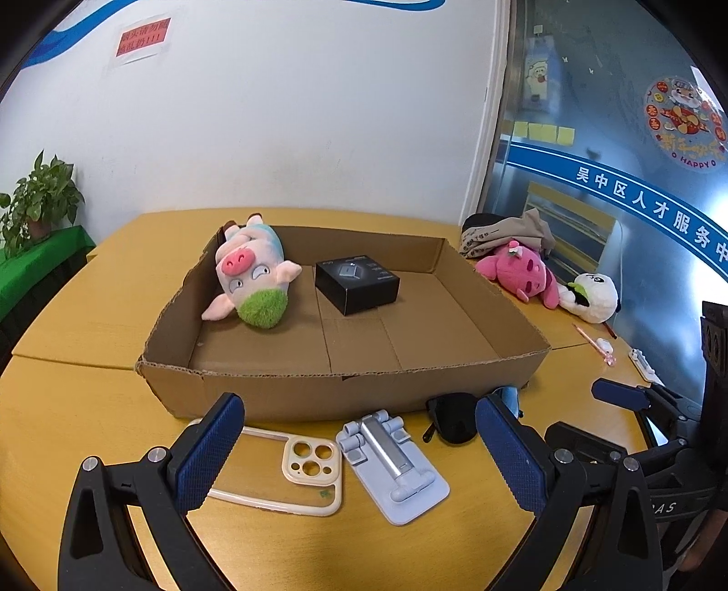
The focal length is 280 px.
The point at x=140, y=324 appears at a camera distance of 32 cm.
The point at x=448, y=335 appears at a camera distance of 41 cm.
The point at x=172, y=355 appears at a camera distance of 24 cm.
